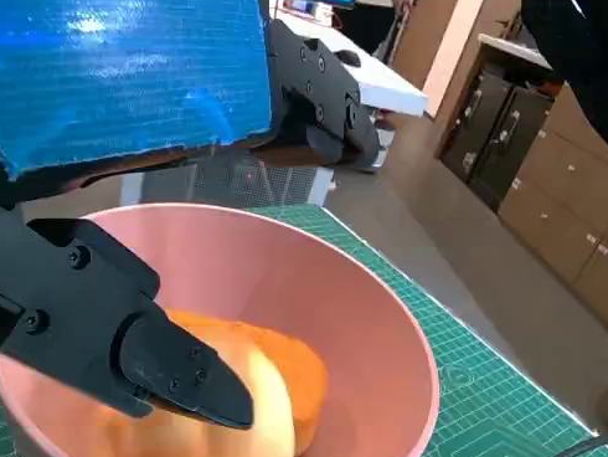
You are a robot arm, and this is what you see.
Prompt: What distance is the surface at <515, 164> from the camera at (metres)? No need to be exact.
Response: 2.8 metres

Prompt: What's the distance to the surface at <505, 90> from the camera position (metres)? No need to be exact.
Response: 2.8 metres

Prompt: Does the surface at <202, 443> lie farther from the camera than the surface at <382, 99>? True or false?
Response: false

